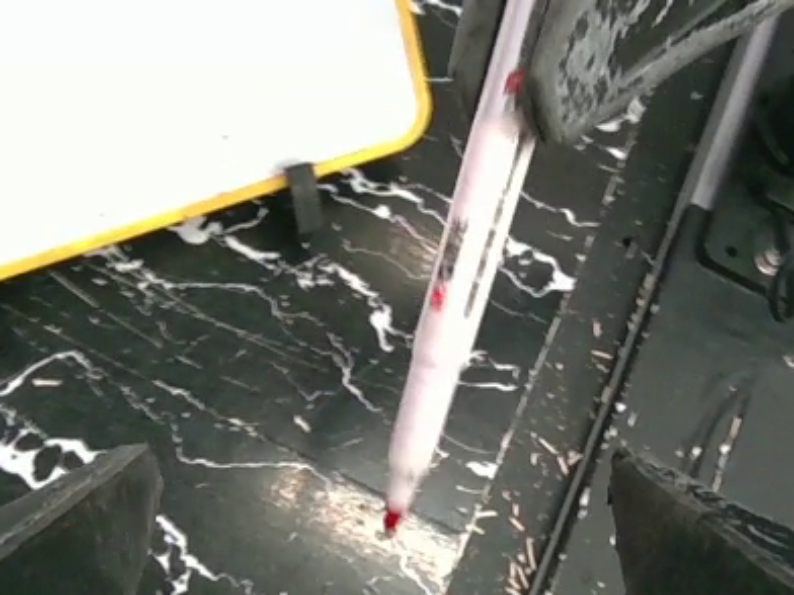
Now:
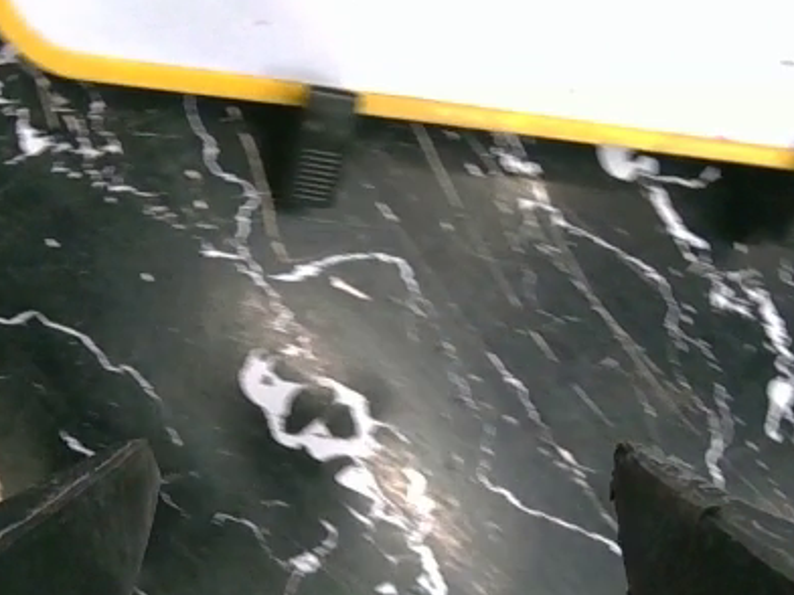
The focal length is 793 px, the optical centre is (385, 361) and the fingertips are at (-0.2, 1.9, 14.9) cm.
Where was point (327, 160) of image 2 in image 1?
out of view
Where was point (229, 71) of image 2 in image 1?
out of view
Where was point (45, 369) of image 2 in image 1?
out of view
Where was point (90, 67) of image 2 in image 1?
out of view
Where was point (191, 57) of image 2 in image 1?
out of view
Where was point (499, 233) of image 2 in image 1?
[132, 310]
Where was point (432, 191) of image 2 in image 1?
[78, 304]
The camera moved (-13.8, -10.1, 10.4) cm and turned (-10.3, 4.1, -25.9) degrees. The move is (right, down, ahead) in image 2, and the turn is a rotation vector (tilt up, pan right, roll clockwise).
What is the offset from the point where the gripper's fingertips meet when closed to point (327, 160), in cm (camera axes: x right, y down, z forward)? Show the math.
Same point in image 1: out of view, so can't triangulate
Estimated depth ~ 19.1 cm
Right of the camera = (x - centre x) * depth / focal length = (327 - 385) * 19.1 / 793 = -1.4 cm
Down from the camera = (y - centre y) * depth / focal length = (160 - 361) * 19.1 / 793 = -4.8 cm
From the fingertips = (right, down, depth) - fingertips = (-1.4, -4.8, 19.1) - (-0.2, 1.9, 14.9) = (-1.2, -6.7, 4.2) cm
Between the fingers? no
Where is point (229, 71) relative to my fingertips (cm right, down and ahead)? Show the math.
Same point in image 1: out of view, so can't triangulate
Estimated depth ~ 18.7 cm
Right of the camera = (x - centre x) * depth / focal length = (229 - 385) * 18.7 / 793 = -3.7 cm
Down from the camera = (y - centre y) * depth / focal length = (71 - 361) * 18.7 / 793 = -6.8 cm
From the fingertips = (right, down, depth) - fingertips = (-3.7, -6.8, 18.7) - (-0.2, 1.9, 14.9) = (-3.5, -8.7, 3.8) cm
Between the fingers? no
